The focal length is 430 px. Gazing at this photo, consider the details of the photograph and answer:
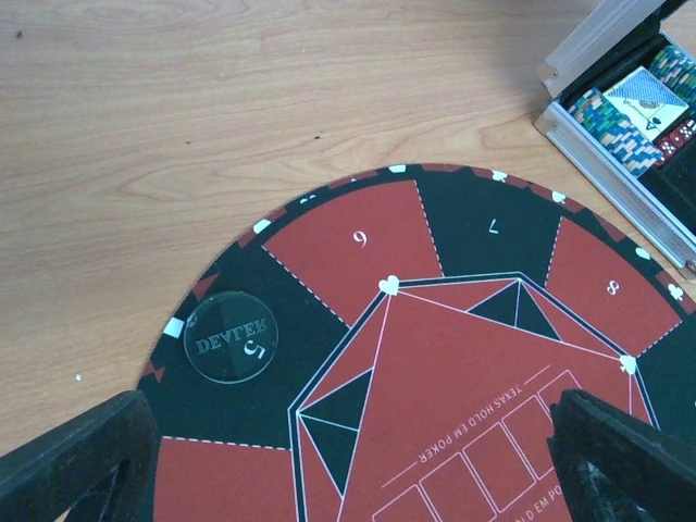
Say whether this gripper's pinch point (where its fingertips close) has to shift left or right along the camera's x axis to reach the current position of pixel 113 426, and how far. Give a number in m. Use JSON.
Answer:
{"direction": "left", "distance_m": 0.045}

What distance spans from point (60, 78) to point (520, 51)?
441 mm

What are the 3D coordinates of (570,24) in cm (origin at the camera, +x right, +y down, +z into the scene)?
(26.4, -27.8, 49.2)

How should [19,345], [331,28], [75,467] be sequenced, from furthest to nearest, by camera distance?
[331,28], [19,345], [75,467]

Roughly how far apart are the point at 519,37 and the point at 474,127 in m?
0.153

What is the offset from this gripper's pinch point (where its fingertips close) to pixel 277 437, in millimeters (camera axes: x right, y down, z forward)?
(-43, 76, 173)

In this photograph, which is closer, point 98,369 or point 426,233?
point 98,369

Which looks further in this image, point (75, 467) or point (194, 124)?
point (194, 124)

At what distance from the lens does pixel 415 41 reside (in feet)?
1.407

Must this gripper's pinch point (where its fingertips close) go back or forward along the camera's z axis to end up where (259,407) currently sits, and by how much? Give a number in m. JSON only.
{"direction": "forward", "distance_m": 0.177}

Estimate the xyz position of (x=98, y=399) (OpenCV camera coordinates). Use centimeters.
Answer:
(-15.1, 8.4, 25.8)

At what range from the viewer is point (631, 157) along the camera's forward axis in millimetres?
377

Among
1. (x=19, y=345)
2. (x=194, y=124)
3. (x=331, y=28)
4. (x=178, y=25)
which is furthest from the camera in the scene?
(x=331, y=28)

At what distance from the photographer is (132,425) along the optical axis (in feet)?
0.287

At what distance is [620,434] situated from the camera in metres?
0.071

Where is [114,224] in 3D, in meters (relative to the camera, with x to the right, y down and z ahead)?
(-0.163, -0.027, 0.299)

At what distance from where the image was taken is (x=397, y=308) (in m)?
0.316

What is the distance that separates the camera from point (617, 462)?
0.235 feet

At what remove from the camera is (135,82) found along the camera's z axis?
34.6 centimetres

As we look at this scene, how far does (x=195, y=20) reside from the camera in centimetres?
38.2

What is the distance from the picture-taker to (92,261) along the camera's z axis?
287 mm

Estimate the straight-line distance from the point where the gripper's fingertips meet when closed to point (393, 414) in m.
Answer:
0.206

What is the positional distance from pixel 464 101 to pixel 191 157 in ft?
0.854

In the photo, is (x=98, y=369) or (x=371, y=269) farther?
(x=371, y=269)

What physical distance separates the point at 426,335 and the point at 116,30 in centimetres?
36.2

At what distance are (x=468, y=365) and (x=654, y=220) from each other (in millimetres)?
230

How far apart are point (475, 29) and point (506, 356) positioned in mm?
349
